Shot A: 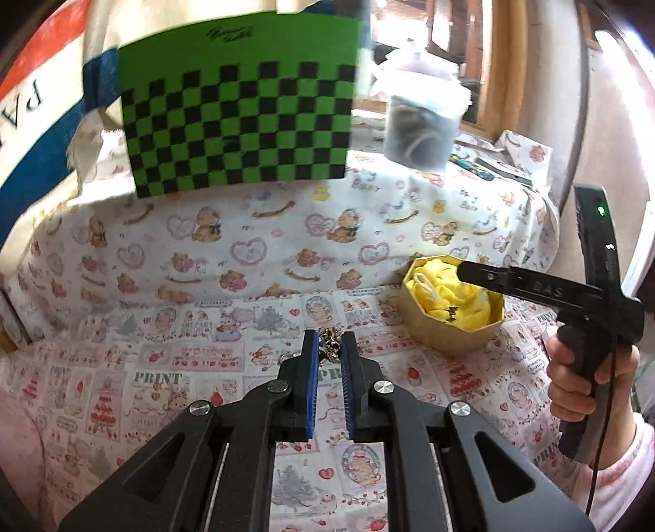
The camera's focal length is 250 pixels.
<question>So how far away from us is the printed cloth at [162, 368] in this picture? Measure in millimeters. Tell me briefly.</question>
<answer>189 mm from the camera.</answer>
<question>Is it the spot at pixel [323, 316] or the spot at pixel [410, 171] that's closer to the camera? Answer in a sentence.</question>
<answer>It looks like the spot at pixel [410, 171] is nearer.</answer>
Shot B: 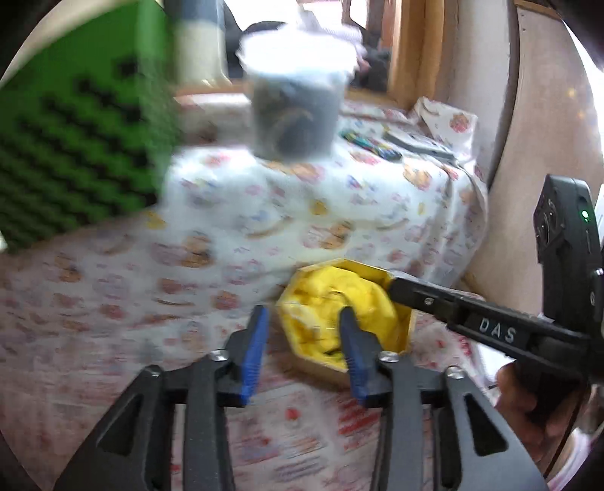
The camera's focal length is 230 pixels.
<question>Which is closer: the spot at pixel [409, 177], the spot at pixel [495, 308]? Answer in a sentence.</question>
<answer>The spot at pixel [495, 308] is closer.</answer>
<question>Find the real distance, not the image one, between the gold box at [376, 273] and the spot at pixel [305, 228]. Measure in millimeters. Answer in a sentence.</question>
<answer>I'd say 94 mm.</answer>
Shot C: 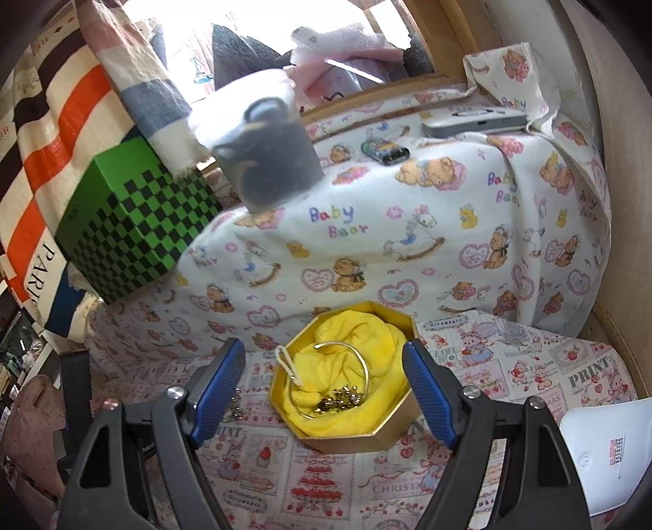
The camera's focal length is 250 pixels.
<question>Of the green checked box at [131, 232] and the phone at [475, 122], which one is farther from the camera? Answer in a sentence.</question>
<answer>The green checked box is further away.</answer>
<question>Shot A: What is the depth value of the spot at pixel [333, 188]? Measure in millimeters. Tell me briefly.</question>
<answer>About 216 mm from the camera.</answer>
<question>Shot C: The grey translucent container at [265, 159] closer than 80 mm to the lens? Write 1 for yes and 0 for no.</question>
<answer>0</answer>
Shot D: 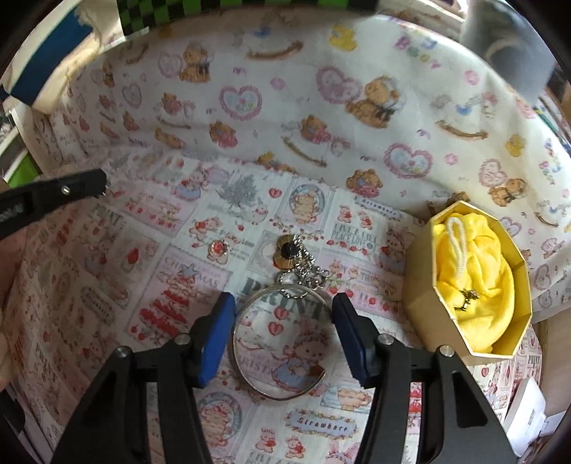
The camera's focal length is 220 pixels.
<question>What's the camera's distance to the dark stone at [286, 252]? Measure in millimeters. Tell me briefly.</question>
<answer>146 mm, roughly.</answer>
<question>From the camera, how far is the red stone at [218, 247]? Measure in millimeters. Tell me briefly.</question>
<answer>About 148 mm from the camera.</answer>
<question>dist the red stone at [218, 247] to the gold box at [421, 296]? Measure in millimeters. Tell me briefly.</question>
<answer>Looks like 137 mm.</answer>
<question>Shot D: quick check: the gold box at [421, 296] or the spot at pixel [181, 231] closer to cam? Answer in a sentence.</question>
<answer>Pretty sure it's the gold box at [421, 296].</answer>
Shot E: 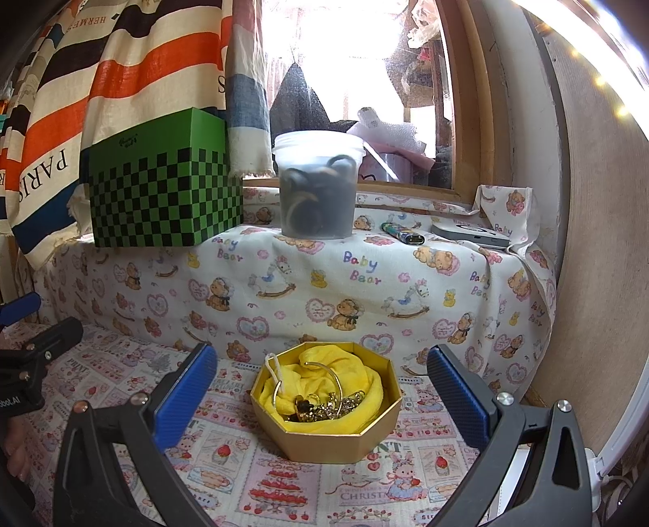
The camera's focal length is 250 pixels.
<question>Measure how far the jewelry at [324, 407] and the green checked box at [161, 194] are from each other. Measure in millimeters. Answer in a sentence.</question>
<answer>I'd say 244 mm.</answer>
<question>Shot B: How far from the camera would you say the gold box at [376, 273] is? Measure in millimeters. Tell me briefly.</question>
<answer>Somewhere near 238 mm.</answer>
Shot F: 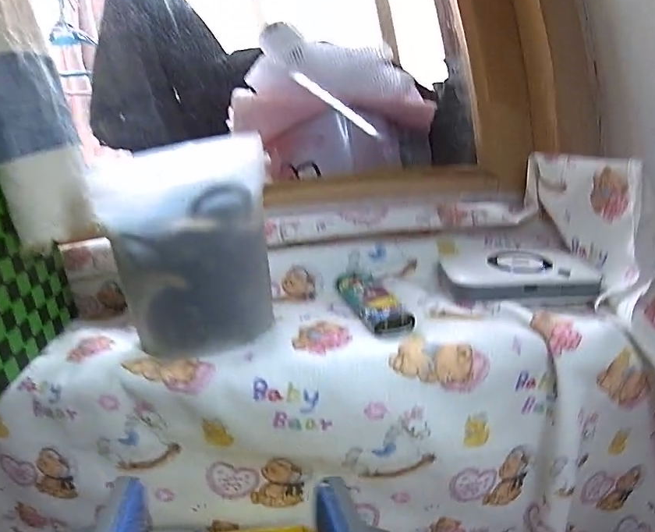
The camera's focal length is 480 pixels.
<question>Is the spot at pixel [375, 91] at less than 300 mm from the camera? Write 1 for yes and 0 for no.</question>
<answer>0</answer>
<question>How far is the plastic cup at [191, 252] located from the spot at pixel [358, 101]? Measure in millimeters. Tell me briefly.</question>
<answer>Looks like 234 mm.</answer>
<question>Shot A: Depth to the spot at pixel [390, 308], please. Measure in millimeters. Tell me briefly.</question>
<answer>About 281 mm from the camera.</answer>
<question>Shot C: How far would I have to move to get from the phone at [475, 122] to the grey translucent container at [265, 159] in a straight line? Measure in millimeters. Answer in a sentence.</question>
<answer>My estimate is 172 mm.</answer>
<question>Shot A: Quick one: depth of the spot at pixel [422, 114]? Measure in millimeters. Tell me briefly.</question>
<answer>Estimated at 199 mm.</answer>
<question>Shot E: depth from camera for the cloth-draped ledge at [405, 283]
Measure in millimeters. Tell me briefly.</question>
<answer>Roughly 220 mm.</answer>
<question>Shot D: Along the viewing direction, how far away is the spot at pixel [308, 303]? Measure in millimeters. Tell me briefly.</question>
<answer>131 mm or so.</answer>
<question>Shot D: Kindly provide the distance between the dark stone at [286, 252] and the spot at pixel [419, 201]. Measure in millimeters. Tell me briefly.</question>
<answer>About 120 mm.</answer>
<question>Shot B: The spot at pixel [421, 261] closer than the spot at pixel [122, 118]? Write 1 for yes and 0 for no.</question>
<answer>0</answer>
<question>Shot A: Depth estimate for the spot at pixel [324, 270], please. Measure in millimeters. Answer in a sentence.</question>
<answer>It's 278 mm away.</answer>
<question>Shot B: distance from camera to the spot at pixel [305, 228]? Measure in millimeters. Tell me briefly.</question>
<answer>Looks like 206 mm.</answer>
